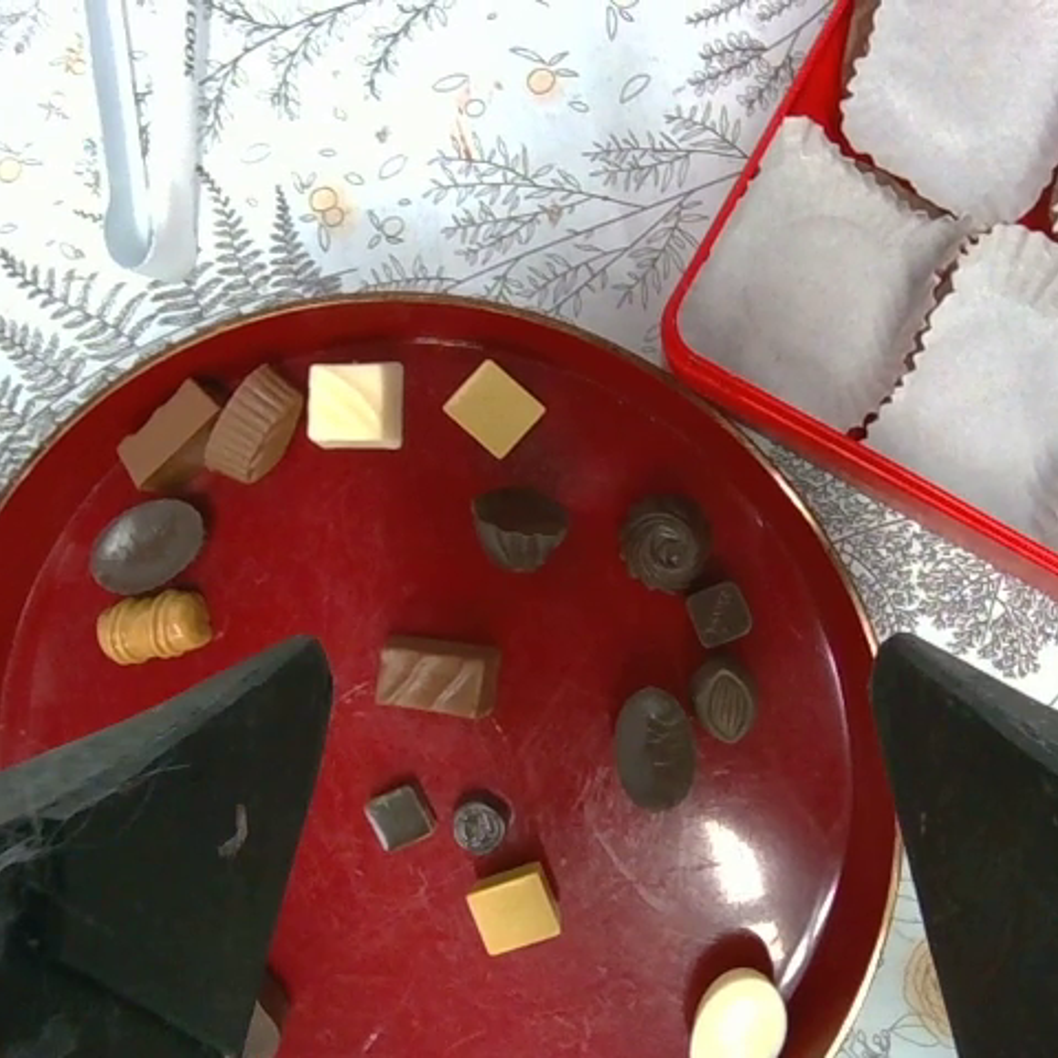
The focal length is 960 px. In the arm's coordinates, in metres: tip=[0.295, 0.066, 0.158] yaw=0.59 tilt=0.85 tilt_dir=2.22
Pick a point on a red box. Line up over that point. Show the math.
Red box: pixel (984, 541)
Spot straight below the gripper: (639, 586)
Error right in the picture ~ 0.094 m
Error up in the picture ~ 0.015 m
Picture right, in the arm's axes = (cos(yaw), sin(yaw)) = (cos(0.59), sin(0.59)) = (0.831, 0.556)
Picture up, in the arm's axes = (-sin(yaw), cos(yaw)) = (-0.556, 0.831)
Move = error right * picture right + error up * picture up = 0.094 * (0.831, 0.556) + 0.015 * (-0.556, 0.831) = (0.070, 0.065) m
Goal = tip + move = (0.295, 0.066) + (0.070, 0.065) = (0.365, 0.131) m
Length of the move = sqrt(0.070**2 + 0.065**2) = 0.096 m
Lined up before the move (within 0.02 m)? 0.096 >= 0.02, so no
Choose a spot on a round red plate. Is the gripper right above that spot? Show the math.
Round red plate: pixel (322, 530)
Spot straight below the gripper: (639, 586)
Error right in the picture ~ -0.101 m
Error up in the picture ~ 0.018 m
Picture right, in the arm's axes = (cos(yaw), sin(yaw)) = (cos(0.59), sin(0.59)) = (0.831, 0.556)
Picture up, in the arm's axes = (-sin(yaw), cos(yaw)) = (-0.556, 0.831)
Move = error right * picture right + error up * picture up = -0.101 * (0.831, 0.556) + 0.018 * (-0.556, 0.831) = (-0.094, -0.041) m
Goal = tip + move = (0.295, 0.066) + (-0.094, -0.041) = (0.201, 0.025) m
Length of the move = sqrt((-0.094)**2 + (-0.041)**2) = 0.103 m
Lined up (within 0.02 m)? 0.103 >= 0.02, so no
